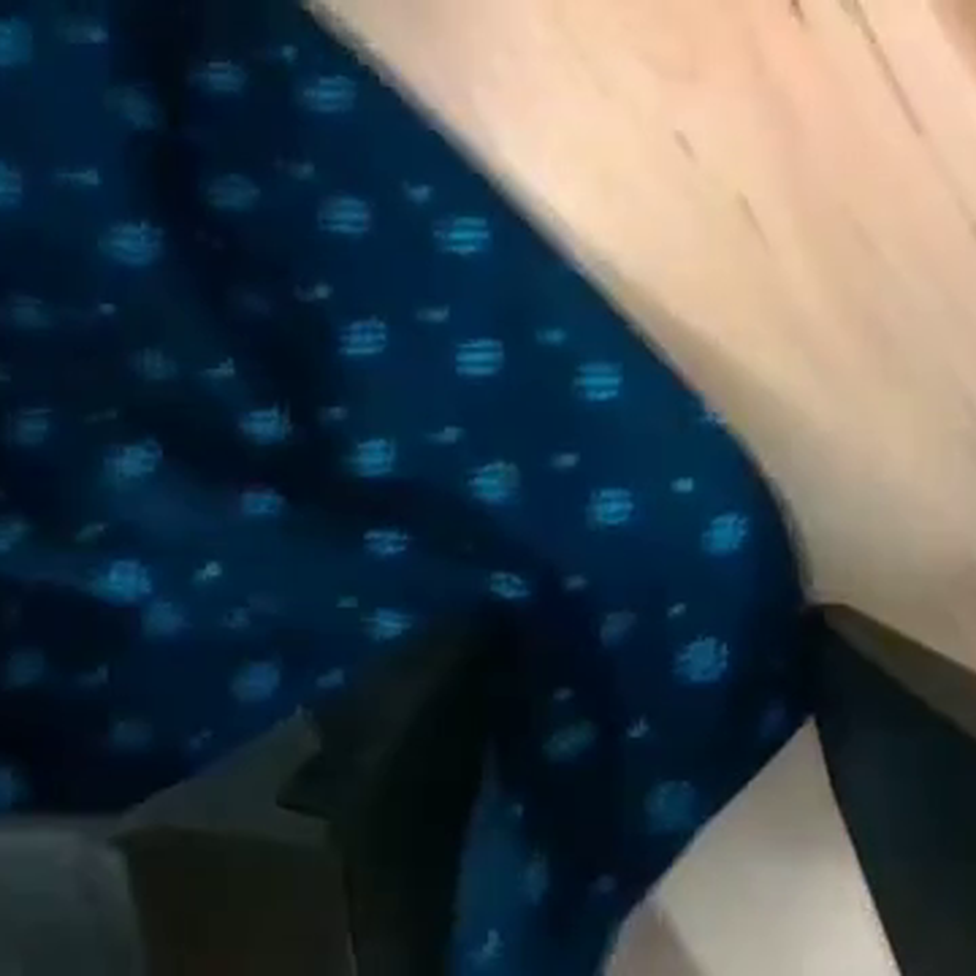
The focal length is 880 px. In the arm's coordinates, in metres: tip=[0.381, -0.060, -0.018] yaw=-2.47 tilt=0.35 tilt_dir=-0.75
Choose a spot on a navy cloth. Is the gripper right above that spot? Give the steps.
Navy cloth: at (204, 410)
Where the gripper would land: (662, 648)
Error right in the image ≈ -0.053 m
Error up in the image ≈ 0.030 m
Image right, in the arm's axes = (cos(yaw), sin(yaw)) = (cos(-2.47), sin(-2.47)) = (-0.783, -0.622)
Image up, in the arm's axes = (-sin(yaw), cos(yaw)) = (0.622, -0.783)
Move = error right * image right + error up * image up = -0.053 * (-0.783, -0.622) + 0.030 * (0.622, -0.783) = (0.060, 0.009) m
Goal = tip + move = (0.381, -0.060) + (0.060, 0.009) = (0.441, -0.051) m
Length of the move = sqrt(0.060^2 + 0.009^2) = 0.061 m
Lined up (within 0.02 m)? 0.061 >= 0.02, so no
